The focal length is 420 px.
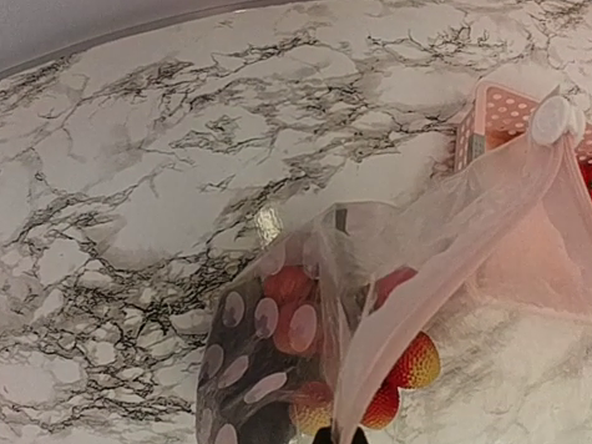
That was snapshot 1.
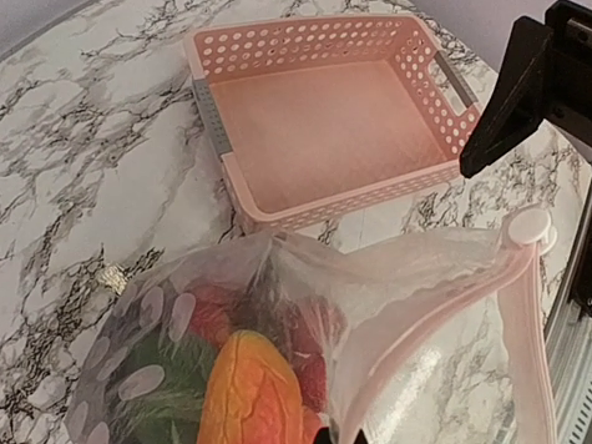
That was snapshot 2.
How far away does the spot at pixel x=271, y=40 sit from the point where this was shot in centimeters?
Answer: 42.5
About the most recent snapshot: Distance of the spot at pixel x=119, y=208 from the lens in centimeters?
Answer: 37.5
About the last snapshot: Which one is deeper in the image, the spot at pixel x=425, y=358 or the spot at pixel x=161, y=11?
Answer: spot at pixel x=161, y=11
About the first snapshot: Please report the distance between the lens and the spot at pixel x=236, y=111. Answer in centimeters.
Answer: 41.8
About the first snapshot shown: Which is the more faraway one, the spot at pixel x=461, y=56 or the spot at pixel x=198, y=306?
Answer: spot at pixel x=461, y=56
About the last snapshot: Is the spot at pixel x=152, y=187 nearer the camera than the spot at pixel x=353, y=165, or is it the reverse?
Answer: spot at pixel x=152, y=187
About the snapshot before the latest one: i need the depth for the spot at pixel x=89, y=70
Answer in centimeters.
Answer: 42.3
